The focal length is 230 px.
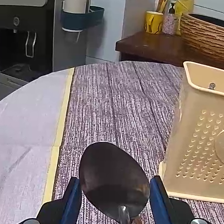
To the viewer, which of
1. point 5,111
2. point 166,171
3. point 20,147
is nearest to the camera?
point 166,171

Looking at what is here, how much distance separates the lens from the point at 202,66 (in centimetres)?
23.9

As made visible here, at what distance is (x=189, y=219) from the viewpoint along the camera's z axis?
7.7 cm

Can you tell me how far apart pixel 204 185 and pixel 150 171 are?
80 mm

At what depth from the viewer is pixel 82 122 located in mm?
383

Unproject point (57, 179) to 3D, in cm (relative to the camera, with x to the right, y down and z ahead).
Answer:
(-7.0, 8.6, 27.3)

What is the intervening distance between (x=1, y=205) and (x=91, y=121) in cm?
21.0

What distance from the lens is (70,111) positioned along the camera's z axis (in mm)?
406

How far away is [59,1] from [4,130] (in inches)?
21.13

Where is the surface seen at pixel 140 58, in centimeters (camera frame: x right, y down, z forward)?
(11.3, -21.3, 87.3)

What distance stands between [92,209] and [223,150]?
0.16 metres

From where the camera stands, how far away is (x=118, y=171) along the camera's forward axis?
0.13m

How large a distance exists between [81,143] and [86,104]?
11.3 cm

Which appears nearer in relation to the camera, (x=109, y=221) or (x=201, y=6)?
(x=109, y=221)

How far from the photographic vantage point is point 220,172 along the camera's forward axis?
233 millimetres

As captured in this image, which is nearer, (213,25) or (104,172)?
(104,172)

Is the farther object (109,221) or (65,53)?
(65,53)

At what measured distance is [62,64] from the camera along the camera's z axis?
85.7cm

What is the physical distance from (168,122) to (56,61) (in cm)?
55.3

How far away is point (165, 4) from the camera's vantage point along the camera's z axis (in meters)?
1.05

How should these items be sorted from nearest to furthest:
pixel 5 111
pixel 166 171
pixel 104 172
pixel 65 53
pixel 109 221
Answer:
pixel 104 172
pixel 109 221
pixel 166 171
pixel 5 111
pixel 65 53

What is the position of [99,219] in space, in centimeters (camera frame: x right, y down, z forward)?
(-1.5, 12.0, 23.2)

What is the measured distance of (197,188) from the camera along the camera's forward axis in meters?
0.26
